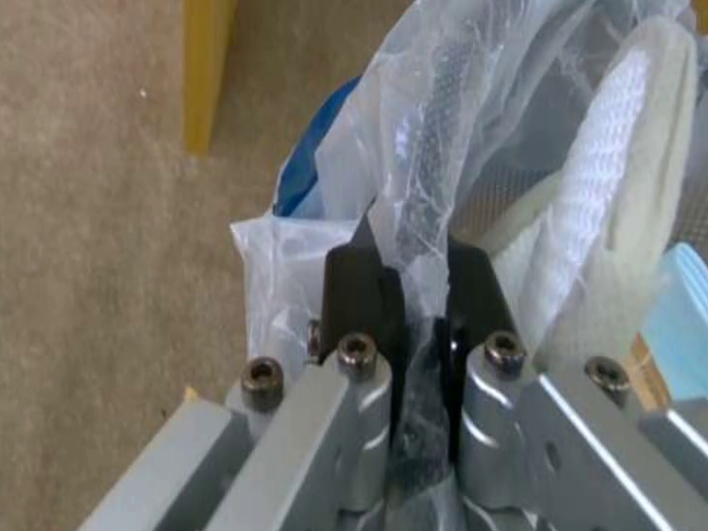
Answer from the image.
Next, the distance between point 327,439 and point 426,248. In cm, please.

Approx. 5.4 cm

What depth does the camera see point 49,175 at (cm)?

Approx. 46.0 cm

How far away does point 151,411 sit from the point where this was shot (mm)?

Approx. 425 mm

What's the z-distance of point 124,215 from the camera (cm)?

Approx. 47.0 cm

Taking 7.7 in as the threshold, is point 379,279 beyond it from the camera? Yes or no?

No

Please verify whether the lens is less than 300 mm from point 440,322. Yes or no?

Yes

